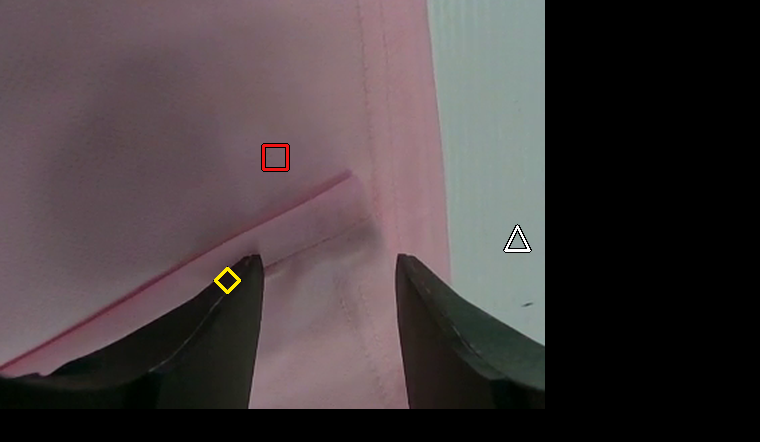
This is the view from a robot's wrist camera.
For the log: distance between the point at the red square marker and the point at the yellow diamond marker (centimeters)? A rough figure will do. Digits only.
4

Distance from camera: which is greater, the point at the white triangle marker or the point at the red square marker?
point at the white triangle marker

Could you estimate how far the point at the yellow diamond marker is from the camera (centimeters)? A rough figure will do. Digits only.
12

